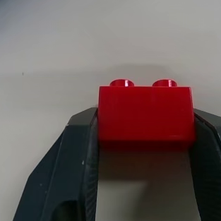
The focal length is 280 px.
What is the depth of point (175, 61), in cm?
10.8
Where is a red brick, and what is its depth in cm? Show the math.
Location: (146, 113)
Endpoints: (97, 115), (193, 115)
Size in pixels = 193 − 97 = 96 px
Physical size ≈ 3.2 cm
Distance from the camera = focal length × physical size / size in pixels = 280 × 3.2 / 96 = 9.3 cm
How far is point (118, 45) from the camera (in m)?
0.12
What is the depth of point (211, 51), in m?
0.11
